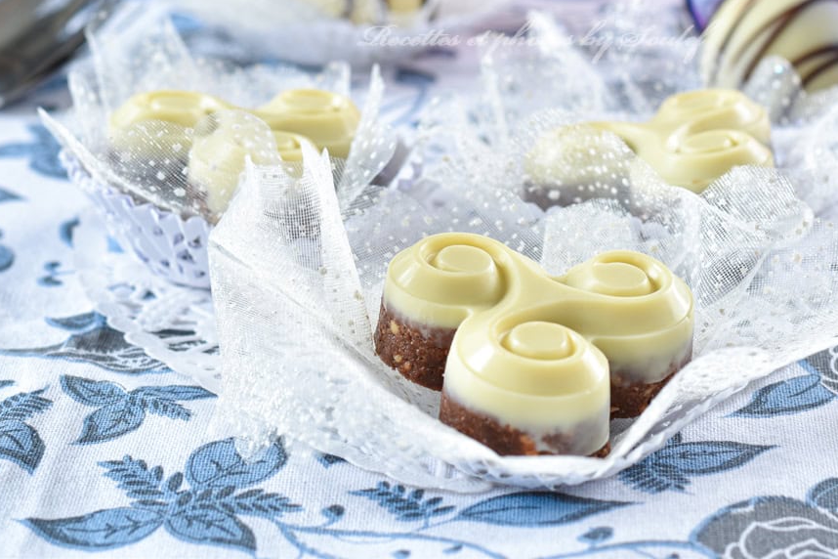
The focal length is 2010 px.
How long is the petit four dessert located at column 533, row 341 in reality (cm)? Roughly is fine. Somewhere around 4 centimetres.
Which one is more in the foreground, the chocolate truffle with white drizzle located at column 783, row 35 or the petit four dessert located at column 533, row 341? The petit four dessert is nearer.
